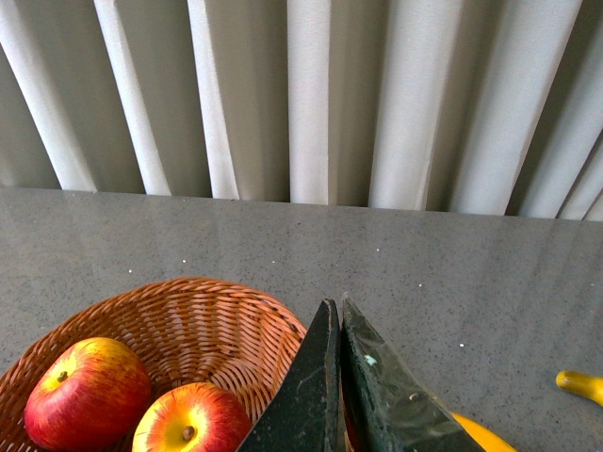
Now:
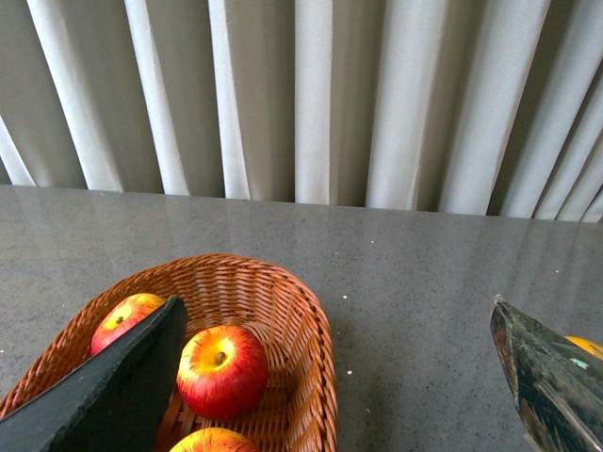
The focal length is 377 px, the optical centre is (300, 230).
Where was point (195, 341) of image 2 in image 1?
[156, 411]
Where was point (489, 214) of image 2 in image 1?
[508, 213]
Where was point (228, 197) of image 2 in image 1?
[215, 196]
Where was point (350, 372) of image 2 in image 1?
hidden
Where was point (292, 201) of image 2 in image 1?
[287, 200]
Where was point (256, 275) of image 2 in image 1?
[240, 305]
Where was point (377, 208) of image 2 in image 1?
[382, 208]
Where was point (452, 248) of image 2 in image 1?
[469, 256]
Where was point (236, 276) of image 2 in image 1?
[217, 305]
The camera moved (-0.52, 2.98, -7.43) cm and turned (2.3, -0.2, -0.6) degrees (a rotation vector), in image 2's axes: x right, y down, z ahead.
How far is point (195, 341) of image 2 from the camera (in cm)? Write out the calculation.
Match in image 1: (156, 411)
Lens distortion: small
Without the rotation = (156, 411) rotated by (-2.3, 0.2, 0.6) degrees = (153, 428)
Disparity in y = 428 - 341 = 87 px
Pixels from centre = 428 - 230 = 198 px
Depth = (focal length * move down - pixels from centre * move ahead) / disparity = (377 * 2.98 - 198 * (-7.43)) / 87 = (1123.46 - (-1471.14)) / 87 = 2594.6 / 87 = 29.8 cm
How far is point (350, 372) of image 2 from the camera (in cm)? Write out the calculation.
Match in image 1: hidden, so can't triangulate
Depth by eye ~ 37.1 cm
